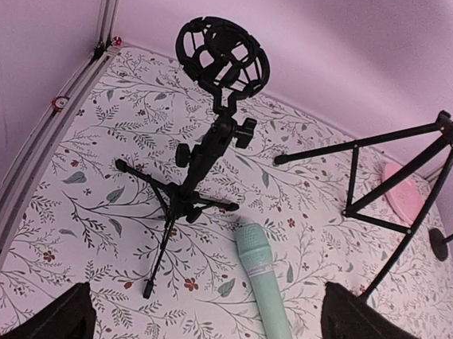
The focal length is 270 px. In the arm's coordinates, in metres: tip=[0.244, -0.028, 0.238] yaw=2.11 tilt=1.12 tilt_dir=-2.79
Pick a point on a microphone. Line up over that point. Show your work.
Microphone: at (255, 253)
Where the gripper would land: (132, 321)
Error right in the image ≈ 0.151 m
Error up in the image ≈ 0.099 m
Image right, in the arm's axes = (cos(yaw), sin(yaw)) = (cos(2.11), sin(2.11)) = (-0.513, 0.858)
Image up, in the arm's axes = (-sin(yaw), cos(yaw)) = (-0.858, -0.513)
Move = error right × image right + error up × image up = 0.151 × (-0.513, 0.858) + 0.099 × (-0.858, -0.513) = (-0.162, 0.079) m
Goal = tip + move = (0.244, -0.028) + (-0.162, 0.079) = (0.082, 0.051) m
Length of the move = √((-0.162)² + 0.079²) = 0.180 m
Lined up before the move (within 0.02 m)? 0.180 ≥ 0.02, so no
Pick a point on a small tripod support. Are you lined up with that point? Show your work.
Small tripod support: at (223, 37)
Where the gripper would land: (132, 321)
Error right in the image ≈ 0.021 m
Error up in the image ≈ 0.234 m
Image right, in the arm's axes = (cos(yaw), sin(yaw)) = (cos(2.11), sin(2.11)) = (-0.513, 0.858)
Image up, in the arm's axes = (-sin(yaw), cos(yaw)) = (-0.858, -0.513)
Move = error right × image right + error up × image up = 0.021 × (-0.513, 0.858) + 0.234 × (-0.858, -0.513) = (-0.212, -0.102) m
Goal = tip + move = (0.244, -0.028) + (-0.212, -0.102) = (0.032, -0.130) m
Length of the move = √((-0.212)² + (-0.102)²) = 0.235 m
Lined up (within 0.02 m)? 0.235 ≥ 0.02, so no
